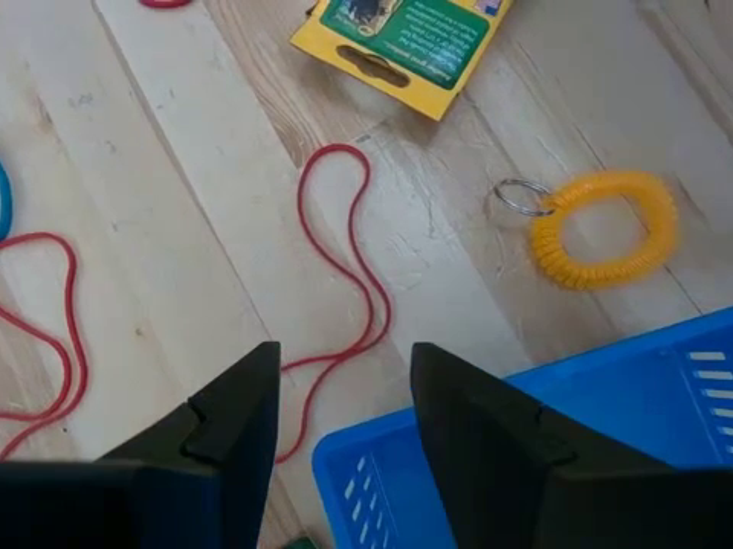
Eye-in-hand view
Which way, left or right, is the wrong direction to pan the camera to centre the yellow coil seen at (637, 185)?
left

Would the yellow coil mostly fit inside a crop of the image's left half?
no

